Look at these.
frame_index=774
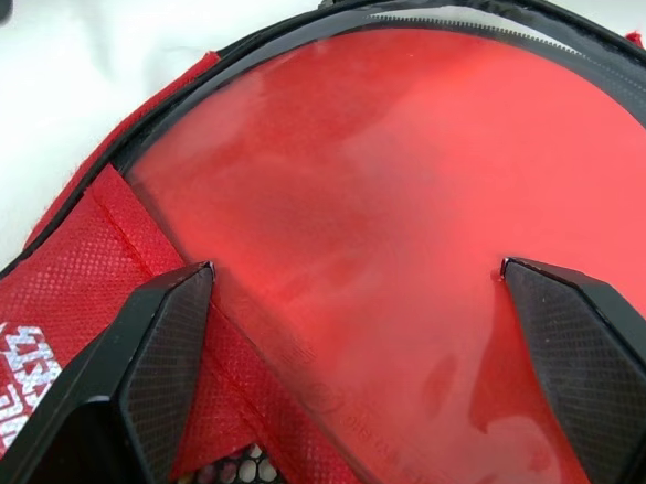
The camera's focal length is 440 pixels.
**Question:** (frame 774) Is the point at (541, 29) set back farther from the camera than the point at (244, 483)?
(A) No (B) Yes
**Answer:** (B) Yes

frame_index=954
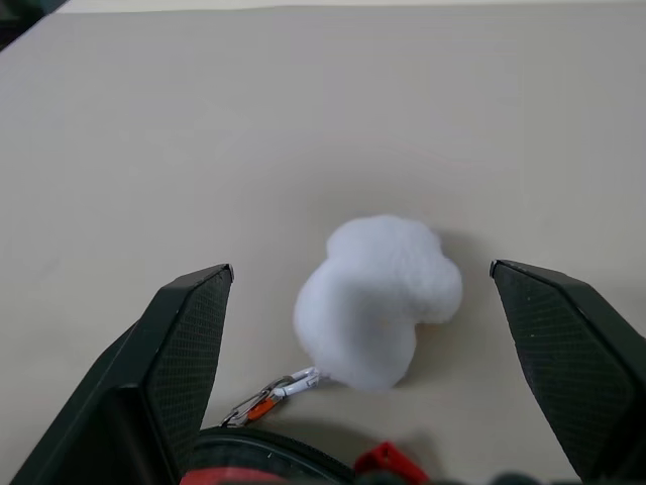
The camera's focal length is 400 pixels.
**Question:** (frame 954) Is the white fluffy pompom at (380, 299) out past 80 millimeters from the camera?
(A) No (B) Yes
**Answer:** (B) Yes

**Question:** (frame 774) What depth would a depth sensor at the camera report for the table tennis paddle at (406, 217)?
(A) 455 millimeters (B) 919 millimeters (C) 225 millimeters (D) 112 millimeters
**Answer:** (D) 112 millimeters

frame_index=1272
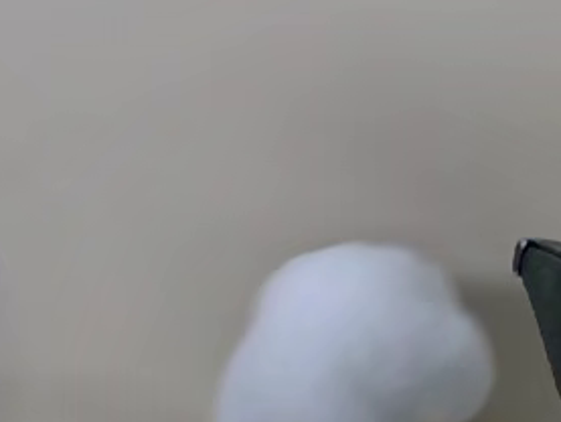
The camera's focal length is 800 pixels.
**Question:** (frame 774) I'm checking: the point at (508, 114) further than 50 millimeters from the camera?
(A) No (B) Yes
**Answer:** (B) Yes

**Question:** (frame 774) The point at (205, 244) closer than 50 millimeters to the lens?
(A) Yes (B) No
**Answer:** (B) No

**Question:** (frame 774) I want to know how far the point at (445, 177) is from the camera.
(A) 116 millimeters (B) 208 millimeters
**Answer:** (A) 116 millimeters

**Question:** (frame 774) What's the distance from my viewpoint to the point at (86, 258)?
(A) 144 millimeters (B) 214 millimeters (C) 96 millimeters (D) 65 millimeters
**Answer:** (C) 96 millimeters

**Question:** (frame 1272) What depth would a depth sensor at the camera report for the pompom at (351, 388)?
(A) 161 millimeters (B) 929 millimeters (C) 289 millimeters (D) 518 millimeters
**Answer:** (A) 161 millimeters

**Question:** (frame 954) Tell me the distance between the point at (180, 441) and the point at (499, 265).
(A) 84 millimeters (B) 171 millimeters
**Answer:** (A) 84 millimeters

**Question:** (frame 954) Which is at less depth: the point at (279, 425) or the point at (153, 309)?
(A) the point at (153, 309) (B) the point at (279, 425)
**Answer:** (A) the point at (153, 309)

